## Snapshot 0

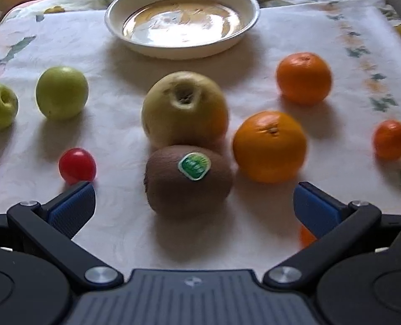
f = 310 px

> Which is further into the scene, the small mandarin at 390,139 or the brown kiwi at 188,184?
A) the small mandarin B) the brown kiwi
A)
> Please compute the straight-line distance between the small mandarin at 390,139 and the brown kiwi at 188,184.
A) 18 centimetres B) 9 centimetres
A)
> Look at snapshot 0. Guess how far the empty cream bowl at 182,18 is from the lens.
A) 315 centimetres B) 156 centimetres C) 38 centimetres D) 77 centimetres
C)
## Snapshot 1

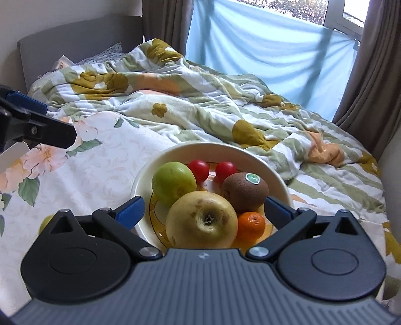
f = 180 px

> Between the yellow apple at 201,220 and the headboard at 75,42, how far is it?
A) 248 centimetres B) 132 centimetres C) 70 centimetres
B)
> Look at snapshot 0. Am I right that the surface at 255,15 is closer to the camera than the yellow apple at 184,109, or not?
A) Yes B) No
B)
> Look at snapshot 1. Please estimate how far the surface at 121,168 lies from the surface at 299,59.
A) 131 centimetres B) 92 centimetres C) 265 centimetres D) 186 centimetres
A)
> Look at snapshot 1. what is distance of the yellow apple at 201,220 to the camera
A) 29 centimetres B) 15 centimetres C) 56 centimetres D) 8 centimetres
B)
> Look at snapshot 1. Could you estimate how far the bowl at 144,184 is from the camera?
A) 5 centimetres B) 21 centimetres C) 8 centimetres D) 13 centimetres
B)
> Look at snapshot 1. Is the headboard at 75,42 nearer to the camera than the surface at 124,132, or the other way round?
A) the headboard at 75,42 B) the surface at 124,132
B)
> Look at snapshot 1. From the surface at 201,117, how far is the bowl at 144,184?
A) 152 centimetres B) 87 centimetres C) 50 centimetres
C)
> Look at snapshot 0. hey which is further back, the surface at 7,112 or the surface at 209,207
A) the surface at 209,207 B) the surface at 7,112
B)
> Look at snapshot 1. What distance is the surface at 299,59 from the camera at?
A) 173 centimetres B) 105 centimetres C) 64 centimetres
B)
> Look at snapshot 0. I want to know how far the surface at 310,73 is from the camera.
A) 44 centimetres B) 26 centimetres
B)
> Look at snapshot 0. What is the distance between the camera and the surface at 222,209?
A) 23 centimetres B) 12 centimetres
A)
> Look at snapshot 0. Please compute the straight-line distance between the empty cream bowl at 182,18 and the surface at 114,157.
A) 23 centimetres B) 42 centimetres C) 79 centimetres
A)
